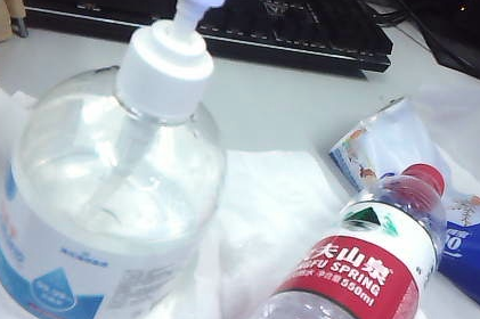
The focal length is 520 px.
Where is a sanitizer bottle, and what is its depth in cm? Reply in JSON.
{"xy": [114, 181], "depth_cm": 18.2}
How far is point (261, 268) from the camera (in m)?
0.297
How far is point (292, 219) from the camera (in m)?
0.339
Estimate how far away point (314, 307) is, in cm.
22.1
